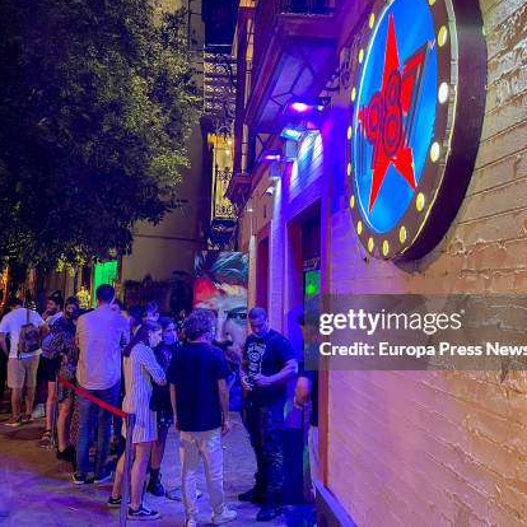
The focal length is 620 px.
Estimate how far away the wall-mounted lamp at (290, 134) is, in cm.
741.0
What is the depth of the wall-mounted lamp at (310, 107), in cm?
609.4
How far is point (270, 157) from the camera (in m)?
9.22
